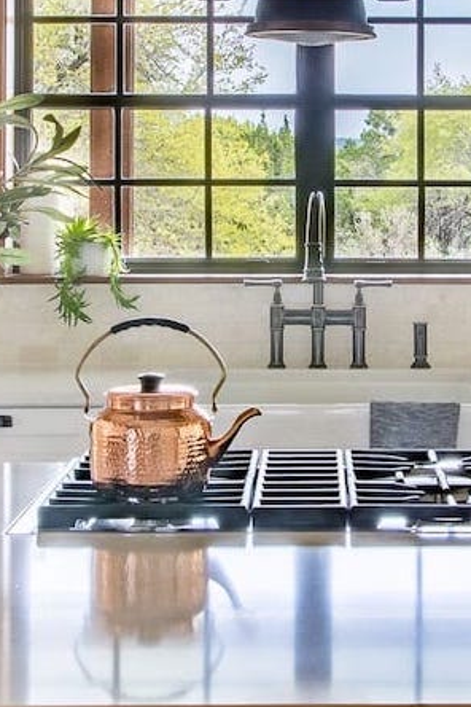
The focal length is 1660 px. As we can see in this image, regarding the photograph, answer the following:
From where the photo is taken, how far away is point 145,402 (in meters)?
2.67

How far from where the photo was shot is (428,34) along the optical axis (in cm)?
525

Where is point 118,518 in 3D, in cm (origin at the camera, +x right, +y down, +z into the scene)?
(-18, 26, 264)

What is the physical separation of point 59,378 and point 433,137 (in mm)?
1425

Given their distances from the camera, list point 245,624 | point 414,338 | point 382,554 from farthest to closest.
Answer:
point 414,338 > point 382,554 > point 245,624

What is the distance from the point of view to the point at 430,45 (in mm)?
5256

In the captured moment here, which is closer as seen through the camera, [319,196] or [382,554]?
[382,554]

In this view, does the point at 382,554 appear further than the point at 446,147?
No

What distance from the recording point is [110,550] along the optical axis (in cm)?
249

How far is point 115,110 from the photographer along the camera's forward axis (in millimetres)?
5332

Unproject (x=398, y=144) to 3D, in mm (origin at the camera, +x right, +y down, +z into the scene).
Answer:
(524, -672, 5300)

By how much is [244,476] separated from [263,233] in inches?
94.6

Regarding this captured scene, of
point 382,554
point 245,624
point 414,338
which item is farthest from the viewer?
point 414,338

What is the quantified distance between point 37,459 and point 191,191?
116 cm

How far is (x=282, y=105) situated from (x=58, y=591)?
3.28 meters

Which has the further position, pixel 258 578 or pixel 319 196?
pixel 319 196

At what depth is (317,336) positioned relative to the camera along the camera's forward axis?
5.06 meters

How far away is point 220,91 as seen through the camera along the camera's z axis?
5.31 metres

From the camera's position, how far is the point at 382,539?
2.53 metres

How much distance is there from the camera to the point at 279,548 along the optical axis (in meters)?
2.48

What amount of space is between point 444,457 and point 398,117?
7.71ft

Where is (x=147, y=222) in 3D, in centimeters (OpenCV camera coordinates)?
(-29, -42, 536)

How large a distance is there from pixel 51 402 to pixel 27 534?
6.53 feet
